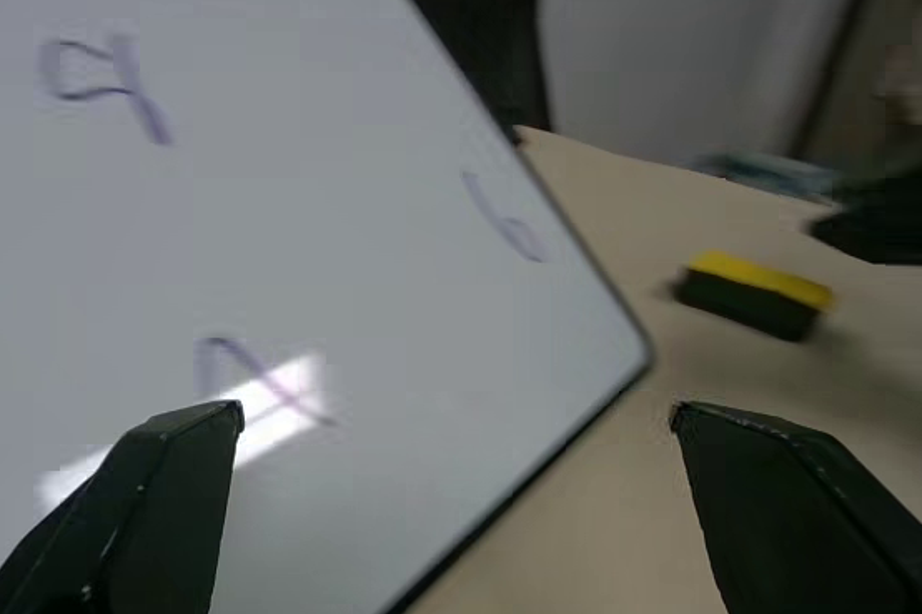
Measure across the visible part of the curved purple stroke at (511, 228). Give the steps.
Physical size ≈ 5.0 cm
Endpoints: (461, 177), (544, 261)
Size in the image = √((544 - 461)² + (261 - 177)²) = 118 px
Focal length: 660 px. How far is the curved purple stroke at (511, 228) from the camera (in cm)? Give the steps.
Depth = focal length · physical size / size in the image = 660 · 5.0 / 118 = 28.0 cm
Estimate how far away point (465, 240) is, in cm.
25.2
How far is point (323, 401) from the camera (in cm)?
17.7
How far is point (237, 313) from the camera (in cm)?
17.3
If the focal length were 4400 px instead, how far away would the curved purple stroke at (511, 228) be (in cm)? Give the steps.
Depth = focal length · physical size / size in the image = 4400 · 5.0 / 118 = 186.4 cm
